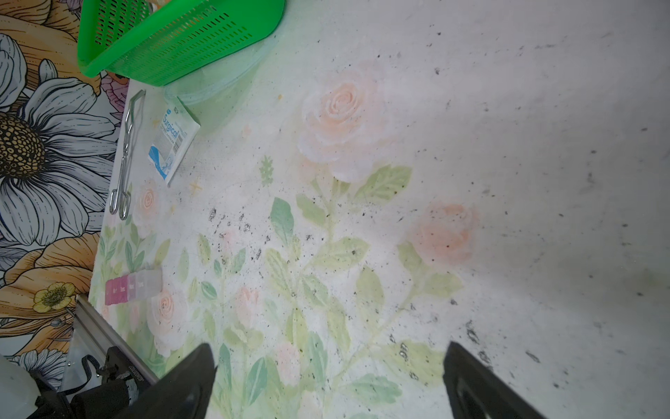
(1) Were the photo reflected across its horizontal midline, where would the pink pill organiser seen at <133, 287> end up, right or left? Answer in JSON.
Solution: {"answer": "left"}
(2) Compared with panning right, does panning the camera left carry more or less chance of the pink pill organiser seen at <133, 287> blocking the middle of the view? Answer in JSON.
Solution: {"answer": "more"}
